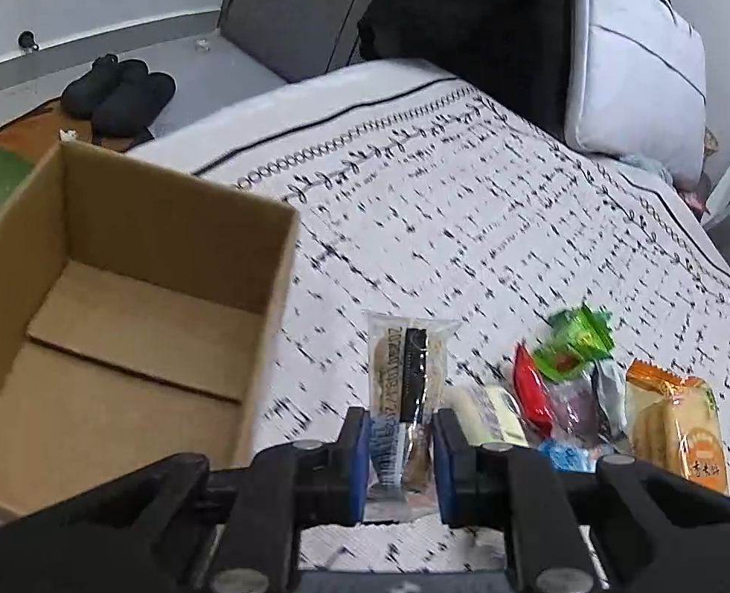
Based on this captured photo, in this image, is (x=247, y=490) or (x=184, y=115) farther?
(x=184, y=115)

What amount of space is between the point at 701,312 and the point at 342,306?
40.2 cm

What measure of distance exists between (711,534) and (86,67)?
152.6 cm

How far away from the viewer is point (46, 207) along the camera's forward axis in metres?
0.283

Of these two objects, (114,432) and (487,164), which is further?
(487,164)

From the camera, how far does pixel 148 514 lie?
0.075 m

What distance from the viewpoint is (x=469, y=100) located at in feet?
2.130

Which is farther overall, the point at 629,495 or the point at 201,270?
the point at 201,270

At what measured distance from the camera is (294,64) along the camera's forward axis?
4.775 feet

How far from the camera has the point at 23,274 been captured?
272mm

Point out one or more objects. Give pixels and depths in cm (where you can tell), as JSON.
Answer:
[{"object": "green packet", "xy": [580, 341], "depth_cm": 38.0}, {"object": "clear-wrapped biscuit pack", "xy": [409, 382]}, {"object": "bed", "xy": [484, 181], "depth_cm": 54.5}, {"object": "red packet", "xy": [532, 393], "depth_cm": 35.8}]

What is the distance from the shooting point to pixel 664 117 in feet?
2.259

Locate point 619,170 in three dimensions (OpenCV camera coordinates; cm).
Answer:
(32.1, -16.1, 63.7)

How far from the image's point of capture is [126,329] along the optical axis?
319 mm

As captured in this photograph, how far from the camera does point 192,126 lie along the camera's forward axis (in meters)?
0.457

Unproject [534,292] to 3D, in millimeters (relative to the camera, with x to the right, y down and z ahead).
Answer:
(146, -3, 461)

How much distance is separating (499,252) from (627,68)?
0.374 metres

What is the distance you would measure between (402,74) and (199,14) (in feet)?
3.719
